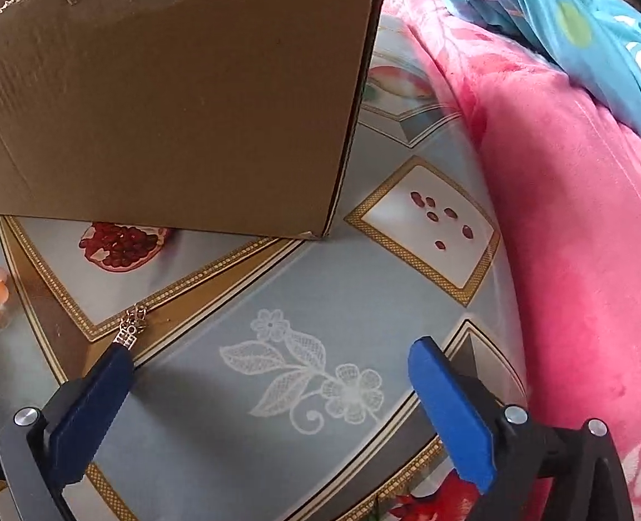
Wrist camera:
What distance separates the spot at pixel (161, 271) from the spot at pixel (466, 241), in centimetres? -> 14.0 centimeters.
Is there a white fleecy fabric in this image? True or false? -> False.
Give the pixel coordinates of the small silver pendant. Write "null" for anything that's not in the picture. -> (129, 331)
Who is nearer to the camera, the spot at pixel (369, 347) or the spot at pixel (450, 5)? -> The spot at pixel (369, 347).
